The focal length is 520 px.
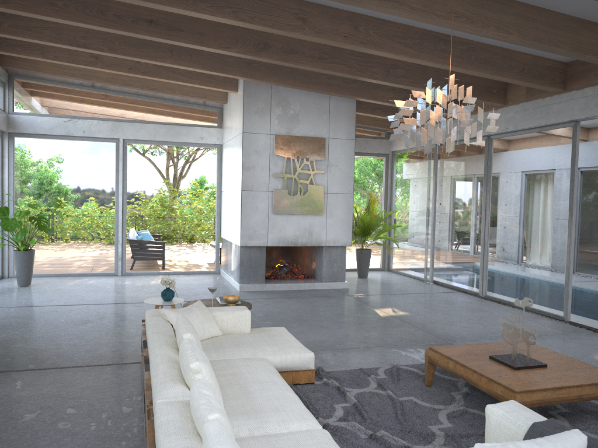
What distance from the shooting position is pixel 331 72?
284 inches

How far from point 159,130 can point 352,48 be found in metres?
5.37

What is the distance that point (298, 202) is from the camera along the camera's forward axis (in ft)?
29.4

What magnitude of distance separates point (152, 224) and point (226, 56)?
400 centimetres

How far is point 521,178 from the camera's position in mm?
7987

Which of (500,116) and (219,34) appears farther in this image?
(500,116)

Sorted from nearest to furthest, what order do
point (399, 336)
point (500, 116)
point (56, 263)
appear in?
1. point (399, 336)
2. point (500, 116)
3. point (56, 263)

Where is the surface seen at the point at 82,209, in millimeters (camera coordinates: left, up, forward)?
(4164, 287, 9966)

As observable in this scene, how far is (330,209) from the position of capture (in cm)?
920

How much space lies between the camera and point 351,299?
8315 mm

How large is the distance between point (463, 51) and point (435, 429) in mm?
4724

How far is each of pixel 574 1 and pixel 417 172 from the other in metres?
5.73

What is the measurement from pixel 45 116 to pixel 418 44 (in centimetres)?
703

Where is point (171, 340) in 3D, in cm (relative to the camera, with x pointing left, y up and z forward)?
(93, -86, 379)

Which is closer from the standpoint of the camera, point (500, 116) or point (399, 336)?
point (399, 336)

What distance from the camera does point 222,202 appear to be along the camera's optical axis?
10.6 metres

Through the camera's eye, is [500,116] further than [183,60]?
Yes

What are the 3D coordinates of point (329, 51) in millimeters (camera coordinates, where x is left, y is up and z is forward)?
(-424, 2387, 7163)

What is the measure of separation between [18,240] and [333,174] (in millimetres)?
5295

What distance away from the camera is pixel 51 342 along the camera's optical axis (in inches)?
216

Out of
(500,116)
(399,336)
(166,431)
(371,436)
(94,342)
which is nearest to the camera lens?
(166,431)

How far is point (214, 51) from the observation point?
6775 mm

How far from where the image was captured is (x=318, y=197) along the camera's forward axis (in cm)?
908
